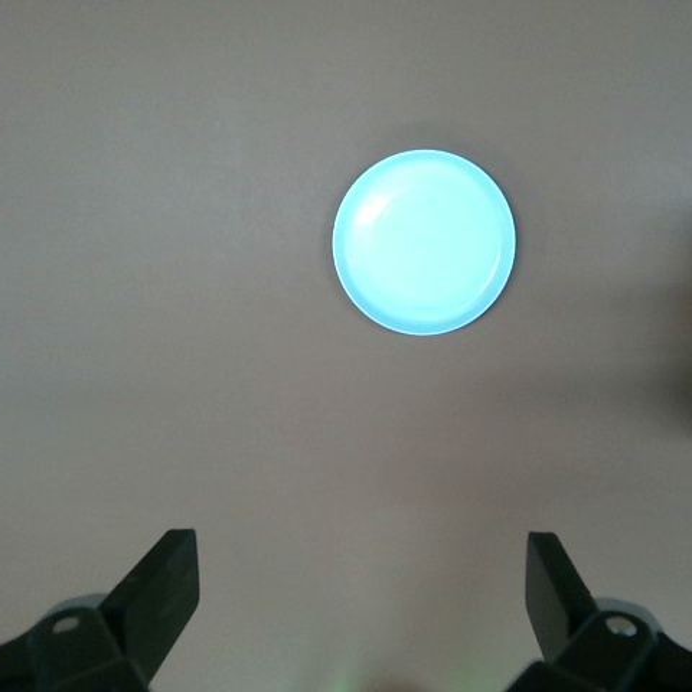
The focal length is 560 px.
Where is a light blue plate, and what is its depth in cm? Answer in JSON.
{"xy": [426, 241], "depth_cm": 57.1}
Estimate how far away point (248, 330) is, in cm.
61.5
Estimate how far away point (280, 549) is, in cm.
66.8
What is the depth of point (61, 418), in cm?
65.6
